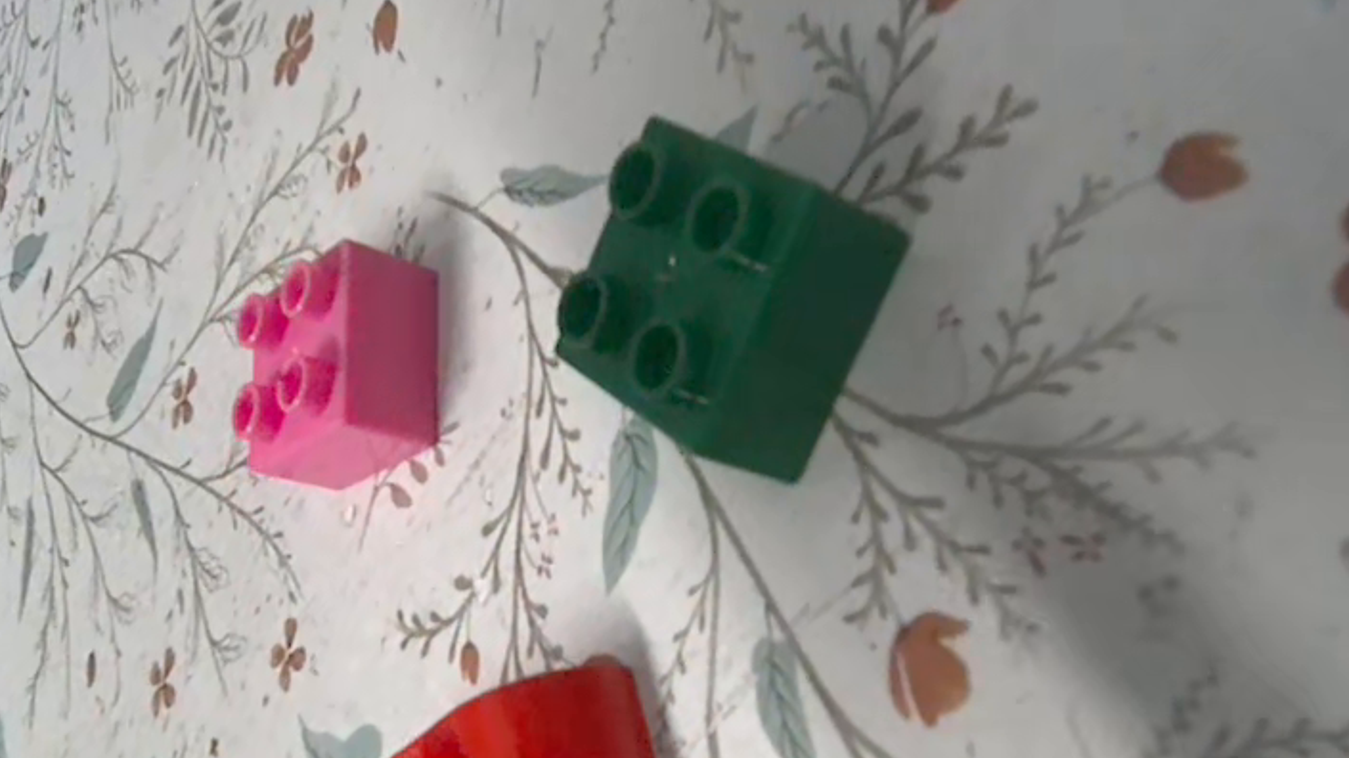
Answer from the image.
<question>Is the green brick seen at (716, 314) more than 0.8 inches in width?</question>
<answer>yes</answer>
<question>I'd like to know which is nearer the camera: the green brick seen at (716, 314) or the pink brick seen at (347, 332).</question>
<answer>It looks like the green brick is nearer.</answer>
